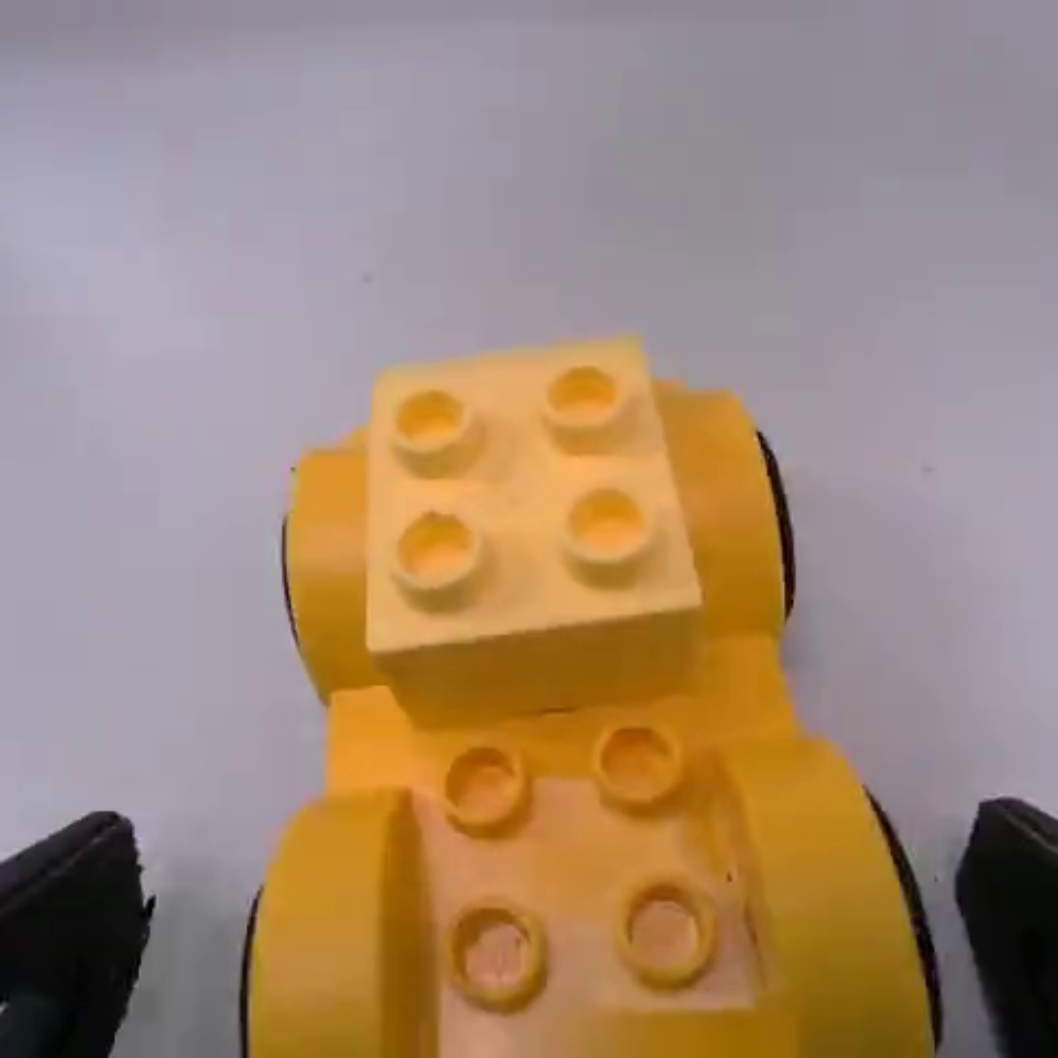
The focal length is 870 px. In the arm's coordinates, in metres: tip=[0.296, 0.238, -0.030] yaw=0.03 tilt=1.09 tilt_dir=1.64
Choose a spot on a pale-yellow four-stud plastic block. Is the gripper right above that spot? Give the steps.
Pale-yellow four-stud plastic block: at (527, 483)
Going straight down, the gripper lands at: (555, 856)
Error right in the image ≈ 0.000 m
Error up in the image ≈ 0.031 m
Image right, in the arm's axes = (cos(yaw), sin(yaw)) = (cos(0.03), sin(0.03)) = (1.000, 0.030)
Image up, in the arm's axes = (-sin(yaw), cos(yaw)) = (-0.030, 1.000)
Move = error right · image right + error up · image up = 0.000 · (1.000, 0.030) + 0.031 · (-0.030, 1.000) = (-0.001, 0.031) m
New position = tip + move = (0.296, 0.238) + (-0.001, 0.031) = (0.295, 0.269) m
Distance to move = √((-0.001)² + 0.031²) = 0.031 m
Lined up (within 0.02 m)? 0.031 ≥ 0.02, so no
